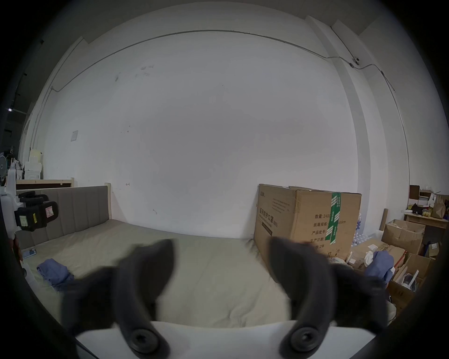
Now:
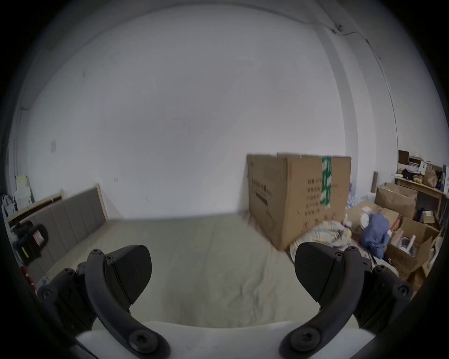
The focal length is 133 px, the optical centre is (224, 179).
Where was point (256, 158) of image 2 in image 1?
[267, 189]
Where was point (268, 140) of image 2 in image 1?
[282, 172]
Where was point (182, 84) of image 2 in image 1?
[207, 106]
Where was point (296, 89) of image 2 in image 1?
[314, 124]
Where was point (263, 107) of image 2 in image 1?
[280, 139]
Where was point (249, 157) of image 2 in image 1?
[260, 188]
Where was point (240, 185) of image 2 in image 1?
[248, 213]
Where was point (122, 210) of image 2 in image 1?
[128, 214]
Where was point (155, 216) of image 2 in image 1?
[158, 227]
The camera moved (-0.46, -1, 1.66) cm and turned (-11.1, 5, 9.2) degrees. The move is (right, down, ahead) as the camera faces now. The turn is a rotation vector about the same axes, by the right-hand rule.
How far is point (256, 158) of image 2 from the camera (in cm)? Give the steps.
Same point in image 1: (267, 189)
Lens distortion: small
Without the rotation = (267, 189) rotated by (11.1, -5, -9.2) degrees = (254, 157)
Disparity in x = 254 - 256 = -2 px, too small to triangulate
Estimated depth ~ 90.2 cm
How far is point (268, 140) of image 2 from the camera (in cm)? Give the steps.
Same point in image 1: (282, 172)
Lens distortion: small
Without the rotation = (282, 172) rotated by (11.1, -5, -9.2) degrees = (267, 138)
Disparity in y = 138 - 140 = -2 px, too small to triangulate
Estimated depth ~ 112.4 cm
